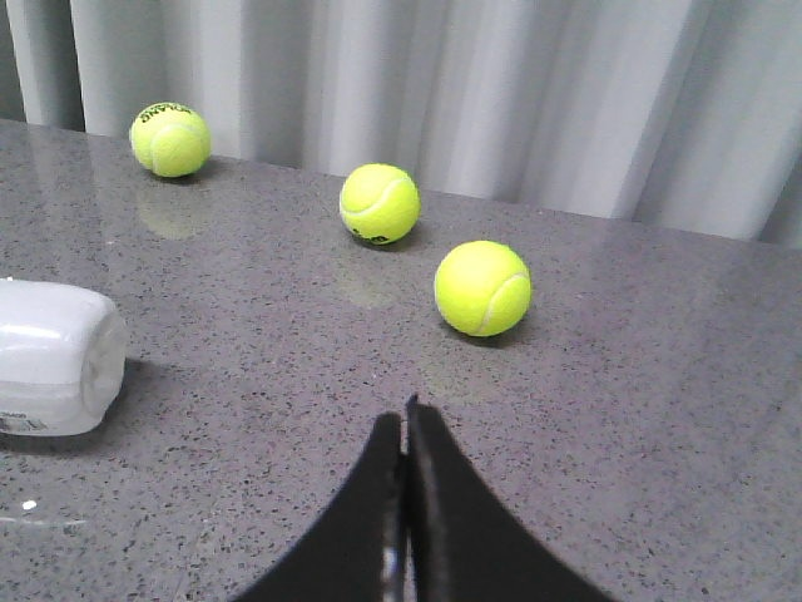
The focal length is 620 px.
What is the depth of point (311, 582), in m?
0.064
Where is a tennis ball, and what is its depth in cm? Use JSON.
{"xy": [171, 141], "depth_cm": 54.0}
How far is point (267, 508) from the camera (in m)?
0.295
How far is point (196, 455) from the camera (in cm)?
31.6
